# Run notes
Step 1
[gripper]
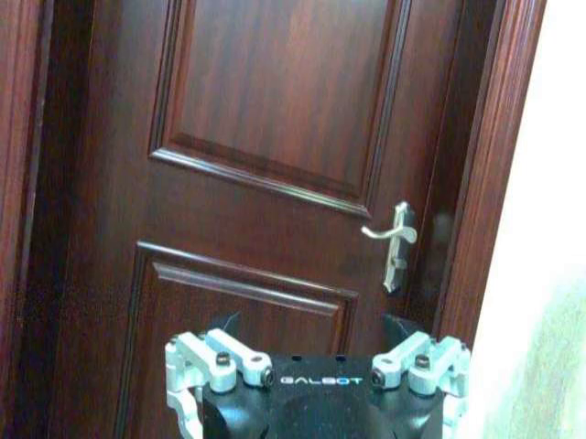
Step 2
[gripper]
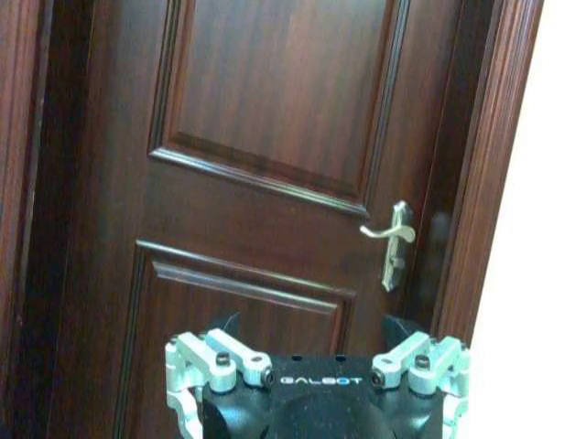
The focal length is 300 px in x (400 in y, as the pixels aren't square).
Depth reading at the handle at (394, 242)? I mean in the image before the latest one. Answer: 24.0 inches
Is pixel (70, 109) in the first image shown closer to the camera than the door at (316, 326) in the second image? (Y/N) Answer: Y
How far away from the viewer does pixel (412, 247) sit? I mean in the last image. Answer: 24.4 inches
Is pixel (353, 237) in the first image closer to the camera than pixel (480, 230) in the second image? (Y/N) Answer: N
